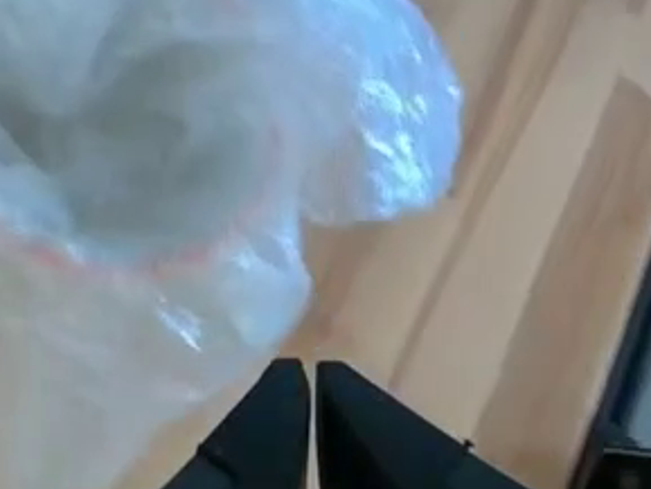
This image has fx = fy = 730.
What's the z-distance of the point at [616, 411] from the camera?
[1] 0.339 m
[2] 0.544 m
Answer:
1
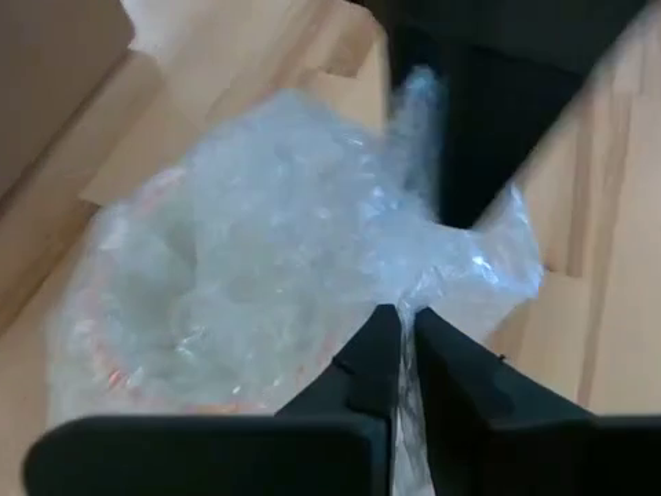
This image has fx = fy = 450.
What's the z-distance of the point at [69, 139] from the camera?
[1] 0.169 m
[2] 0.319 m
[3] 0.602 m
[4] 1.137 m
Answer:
2
